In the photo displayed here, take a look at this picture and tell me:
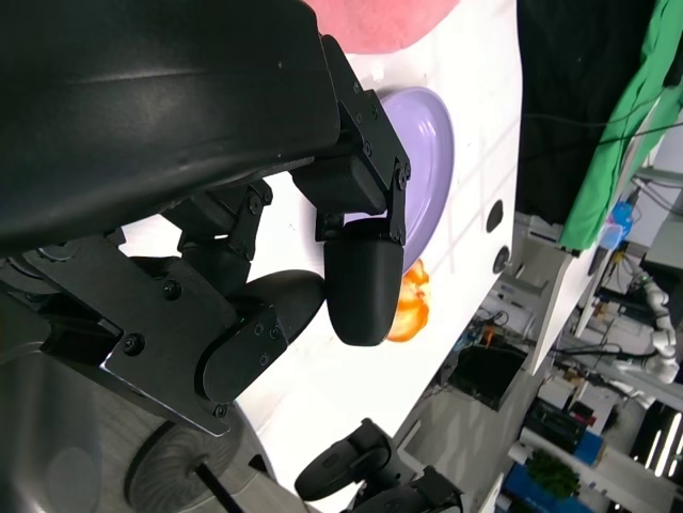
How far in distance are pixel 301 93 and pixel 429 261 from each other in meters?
0.52

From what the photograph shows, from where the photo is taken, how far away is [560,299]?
130.2 centimetres

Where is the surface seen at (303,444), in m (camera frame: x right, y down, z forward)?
(-0.052, 0.221, 0.498)

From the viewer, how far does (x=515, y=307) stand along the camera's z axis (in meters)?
2.69

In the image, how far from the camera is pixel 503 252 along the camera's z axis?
2.744ft

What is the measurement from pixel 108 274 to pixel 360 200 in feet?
0.24

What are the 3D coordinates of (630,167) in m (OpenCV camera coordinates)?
(0.739, -0.234, 1.096)

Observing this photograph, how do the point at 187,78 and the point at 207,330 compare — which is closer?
the point at 187,78

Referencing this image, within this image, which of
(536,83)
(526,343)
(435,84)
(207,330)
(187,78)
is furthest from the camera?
(526,343)

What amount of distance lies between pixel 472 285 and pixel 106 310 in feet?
2.43

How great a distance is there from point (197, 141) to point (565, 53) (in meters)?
0.93

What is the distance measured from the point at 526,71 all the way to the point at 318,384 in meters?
0.77

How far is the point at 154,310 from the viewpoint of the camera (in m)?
0.08

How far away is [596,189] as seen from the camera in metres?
0.94

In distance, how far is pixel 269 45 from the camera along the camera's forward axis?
0.07 m

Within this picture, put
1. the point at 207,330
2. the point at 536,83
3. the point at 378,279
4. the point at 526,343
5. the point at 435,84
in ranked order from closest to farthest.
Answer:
the point at 207,330 → the point at 378,279 → the point at 435,84 → the point at 536,83 → the point at 526,343

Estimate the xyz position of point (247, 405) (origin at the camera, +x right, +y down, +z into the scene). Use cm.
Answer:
(-9.2, 13.6, 38.6)

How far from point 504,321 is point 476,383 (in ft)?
1.44

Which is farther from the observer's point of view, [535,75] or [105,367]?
[535,75]

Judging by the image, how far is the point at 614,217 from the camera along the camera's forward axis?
4.517 ft

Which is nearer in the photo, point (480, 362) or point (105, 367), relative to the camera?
point (105, 367)

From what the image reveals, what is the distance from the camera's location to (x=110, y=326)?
0.08 meters

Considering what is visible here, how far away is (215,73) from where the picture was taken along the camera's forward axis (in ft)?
0.21
